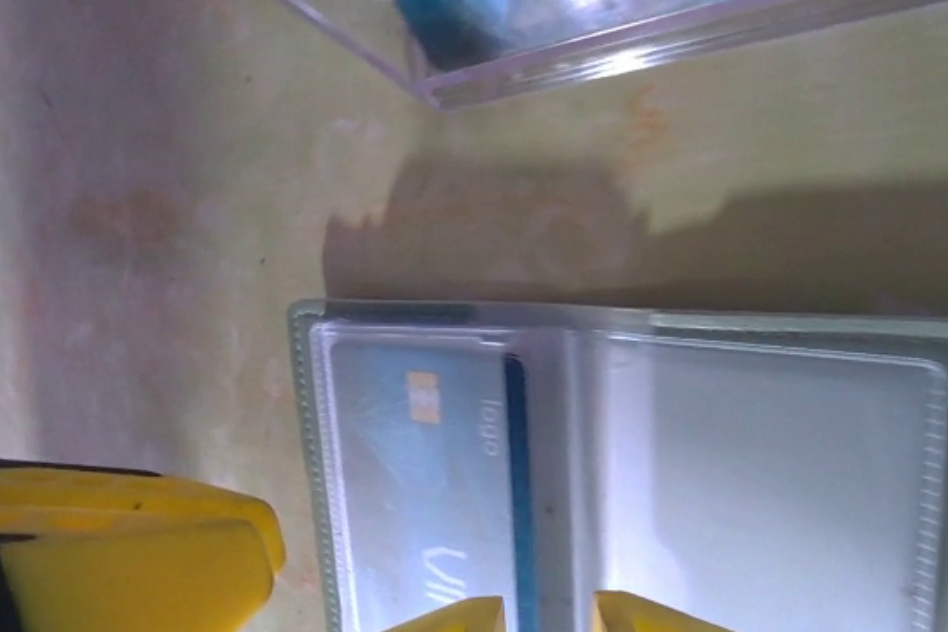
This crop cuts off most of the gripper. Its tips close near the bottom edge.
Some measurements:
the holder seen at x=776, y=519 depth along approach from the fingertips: 0.019 metres
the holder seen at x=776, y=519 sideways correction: right 0.037 metres
